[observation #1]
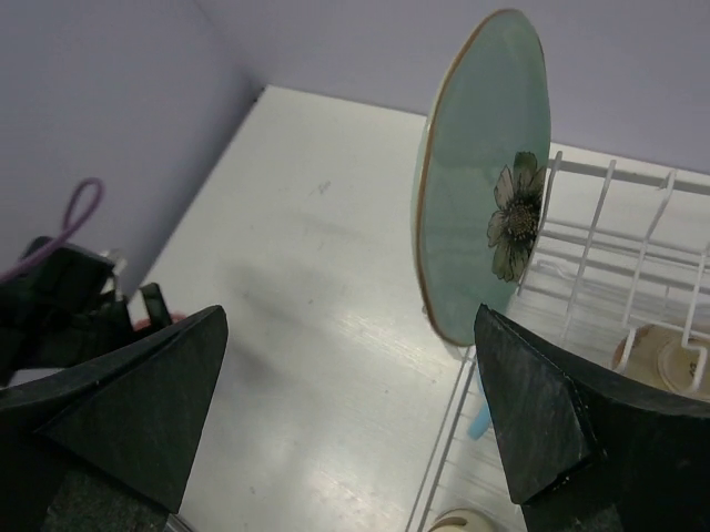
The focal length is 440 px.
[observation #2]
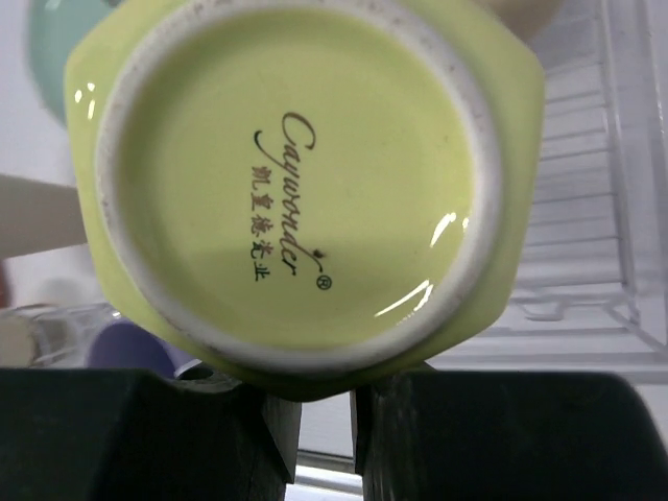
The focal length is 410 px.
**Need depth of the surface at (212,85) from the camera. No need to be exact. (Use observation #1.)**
82 centimetres

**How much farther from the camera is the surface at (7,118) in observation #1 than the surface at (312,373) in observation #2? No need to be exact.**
51 centimetres

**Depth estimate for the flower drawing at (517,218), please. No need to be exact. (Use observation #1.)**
34 centimetres

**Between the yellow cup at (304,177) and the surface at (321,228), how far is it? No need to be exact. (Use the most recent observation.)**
1 centimetre

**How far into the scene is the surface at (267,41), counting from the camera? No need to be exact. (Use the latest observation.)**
6 centimetres

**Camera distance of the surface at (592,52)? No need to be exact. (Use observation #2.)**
28 centimetres

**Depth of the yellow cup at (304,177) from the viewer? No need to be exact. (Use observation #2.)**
7 centimetres

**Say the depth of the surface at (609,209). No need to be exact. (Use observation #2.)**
28 centimetres

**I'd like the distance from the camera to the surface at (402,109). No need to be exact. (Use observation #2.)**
7 centimetres

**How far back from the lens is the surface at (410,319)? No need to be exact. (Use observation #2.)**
7 centimetres

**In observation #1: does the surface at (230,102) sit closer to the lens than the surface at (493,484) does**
No

